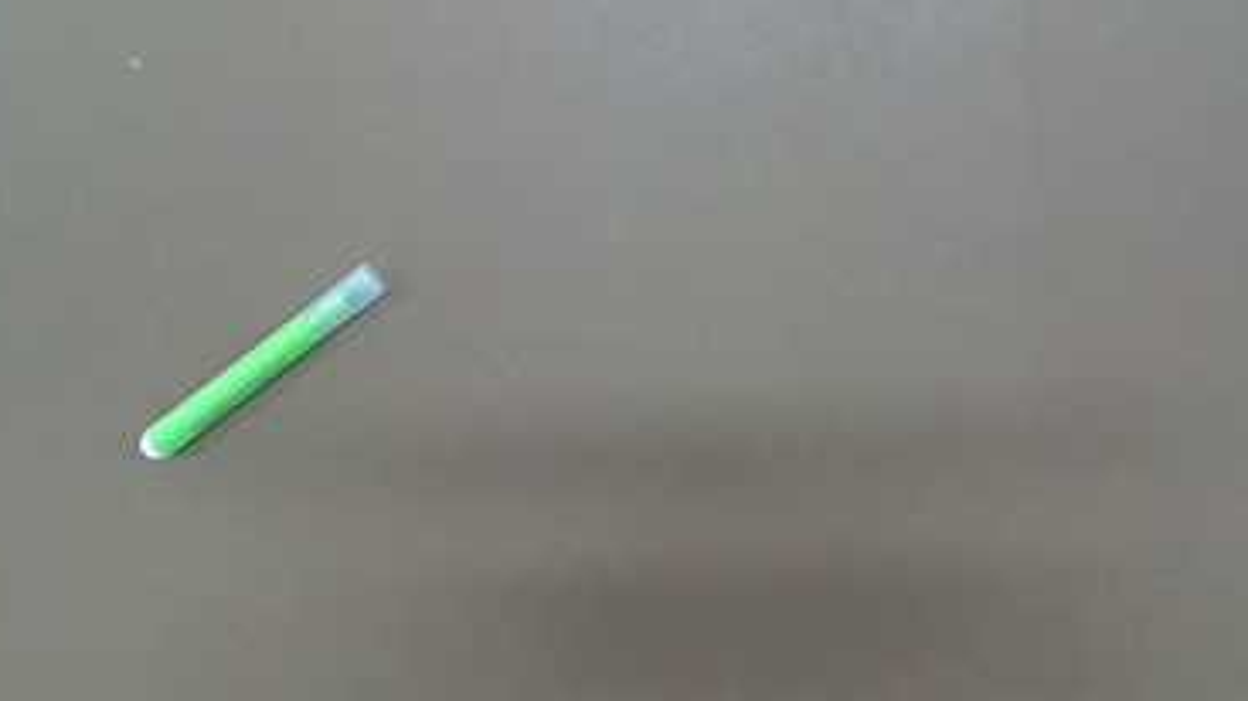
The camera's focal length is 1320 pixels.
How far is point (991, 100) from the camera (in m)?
0.567
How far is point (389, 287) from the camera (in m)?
0.584
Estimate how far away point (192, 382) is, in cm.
59.1
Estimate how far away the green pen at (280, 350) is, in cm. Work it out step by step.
Actual span: about 13.4 cm
Edges: (144, 455), (379, 275)
Span in pixels = sqrt((379 - 144)^2 + (455 - 275)^2) = 296 px
Distance = focal length * actual span / span in pixels = 1320 * 13.4 / 296 = 59.8 cm
